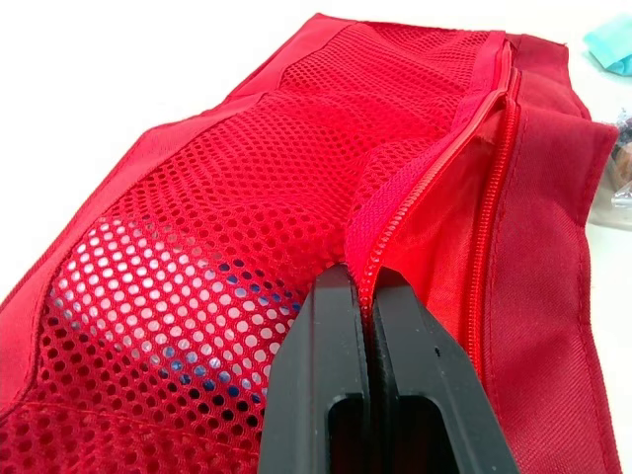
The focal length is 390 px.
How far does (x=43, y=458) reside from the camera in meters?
0.076

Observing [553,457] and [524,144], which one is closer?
[553,457]

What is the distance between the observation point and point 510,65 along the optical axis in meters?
0.188

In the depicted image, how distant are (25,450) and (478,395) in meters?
0.087

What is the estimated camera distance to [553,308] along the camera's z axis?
0.386ft

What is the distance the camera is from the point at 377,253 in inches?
3.10

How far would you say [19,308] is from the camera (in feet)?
0.315

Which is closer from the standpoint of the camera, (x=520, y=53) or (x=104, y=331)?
(x=104, y=331)

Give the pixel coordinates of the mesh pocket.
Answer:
(247, 197)

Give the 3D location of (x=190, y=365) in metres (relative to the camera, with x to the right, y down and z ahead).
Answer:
(-0.029, 0.029, 0.087)

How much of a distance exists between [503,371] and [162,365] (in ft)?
0.279

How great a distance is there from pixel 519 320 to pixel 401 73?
12.2cm

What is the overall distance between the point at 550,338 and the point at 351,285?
0.072 meters

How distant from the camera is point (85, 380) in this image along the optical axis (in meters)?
0.085

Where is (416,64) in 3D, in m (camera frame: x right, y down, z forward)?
(0.047, -0.082, 0.184)

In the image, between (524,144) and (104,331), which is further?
(524,144)

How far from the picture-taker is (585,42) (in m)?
0.259

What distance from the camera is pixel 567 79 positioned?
0.211m
